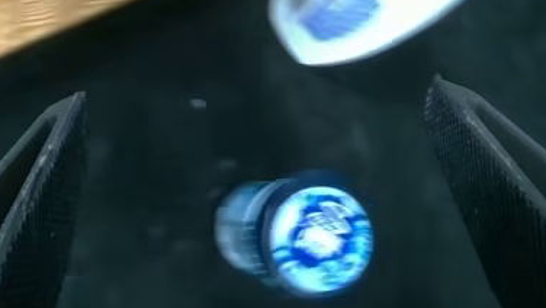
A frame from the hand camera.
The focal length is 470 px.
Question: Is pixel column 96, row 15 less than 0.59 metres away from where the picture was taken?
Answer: yes

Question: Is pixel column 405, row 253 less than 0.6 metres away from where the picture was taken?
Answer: yes

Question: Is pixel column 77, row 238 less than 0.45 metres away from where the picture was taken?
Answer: yes

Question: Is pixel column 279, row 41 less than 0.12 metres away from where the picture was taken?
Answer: no

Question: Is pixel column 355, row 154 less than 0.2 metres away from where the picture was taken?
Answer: no

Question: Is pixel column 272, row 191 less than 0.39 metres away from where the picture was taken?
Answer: yes

